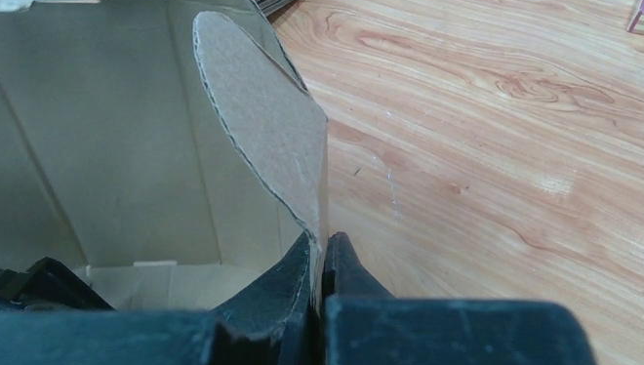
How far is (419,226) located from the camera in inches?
11.10

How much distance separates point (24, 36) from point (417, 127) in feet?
0.790

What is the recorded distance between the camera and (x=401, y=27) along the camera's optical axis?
368 mm

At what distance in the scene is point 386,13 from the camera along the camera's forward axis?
37.9 centimetres

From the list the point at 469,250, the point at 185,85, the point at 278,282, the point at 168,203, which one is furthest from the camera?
the point at 469,250

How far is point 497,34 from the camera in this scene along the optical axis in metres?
0.341

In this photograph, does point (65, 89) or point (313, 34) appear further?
point (313, 34)

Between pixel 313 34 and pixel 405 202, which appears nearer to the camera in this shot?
pixel 405 202

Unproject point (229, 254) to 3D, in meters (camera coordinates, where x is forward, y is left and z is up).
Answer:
(0.264, 0.057, -0.045)

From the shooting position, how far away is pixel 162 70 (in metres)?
0.190

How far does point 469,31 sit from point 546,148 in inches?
4.95

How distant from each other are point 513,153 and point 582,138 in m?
0.048

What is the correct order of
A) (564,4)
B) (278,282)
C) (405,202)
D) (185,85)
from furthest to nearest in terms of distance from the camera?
(564,4) → (405,202) → (185,85) → (278,282)

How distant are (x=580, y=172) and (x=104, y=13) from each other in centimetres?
28.8

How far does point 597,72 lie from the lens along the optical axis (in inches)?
11.95

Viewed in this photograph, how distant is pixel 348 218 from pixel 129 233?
0.141m

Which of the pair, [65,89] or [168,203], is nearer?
[65,89]

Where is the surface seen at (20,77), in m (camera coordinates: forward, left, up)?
(0.193, 0.135, 0.047)

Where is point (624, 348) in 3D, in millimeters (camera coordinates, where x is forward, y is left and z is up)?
(223, -170, -93)

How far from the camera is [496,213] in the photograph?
274 millimetres

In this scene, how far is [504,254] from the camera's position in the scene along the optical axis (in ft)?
0.856

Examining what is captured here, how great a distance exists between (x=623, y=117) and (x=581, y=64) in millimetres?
54

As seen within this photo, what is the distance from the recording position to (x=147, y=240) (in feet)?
0.863
